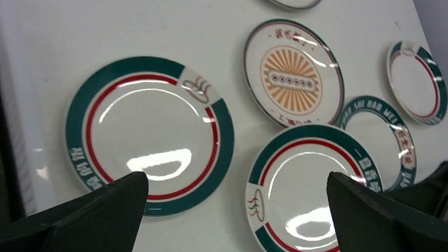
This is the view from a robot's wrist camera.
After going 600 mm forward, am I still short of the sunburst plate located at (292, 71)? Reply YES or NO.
NO
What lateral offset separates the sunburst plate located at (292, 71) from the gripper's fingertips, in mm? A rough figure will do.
79 mm right
